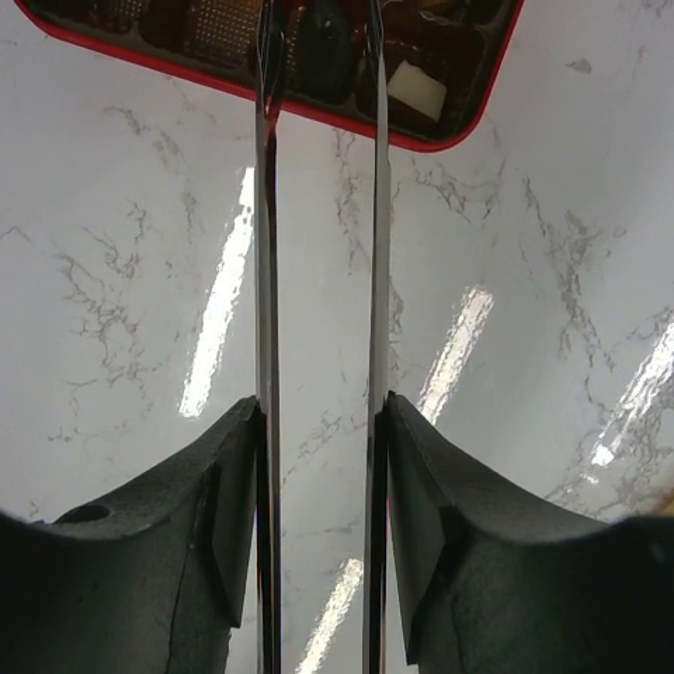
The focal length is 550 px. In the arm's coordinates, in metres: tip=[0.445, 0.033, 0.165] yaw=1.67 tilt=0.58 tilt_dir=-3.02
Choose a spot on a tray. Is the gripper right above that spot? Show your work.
Tray: pixel (211, 45)
Spot straight below the gripper: (328, 290)
Error right in the image ≈ -0.052 m
Error up in the image ≈ 0.116 m
Image right, in the arm's axes = (cos(yaw), sin(yaw)) = (cos(1.67), sin(1.67)) = (-0.099, 0.995)
Image up, in the arm's axes = (-sin(yaw), cos(yaw)) = (-0.995, -0.099)
Move = error right × image right + error up × image up = -0.052 × (-0.099, 0.995) + 0.116 × (-0.995, -0.099) = (-0.110, -0.063) m
Goal = tip + move = (0.445, 0.033) + (-0.110, -0.063) = (0.335, -0.030) m
Length of the move = √((-0.110)² + (-0.063)²) = 0.127 m
Lined up (within 0.02 m)? 0.127 ≥ 0.02, so no
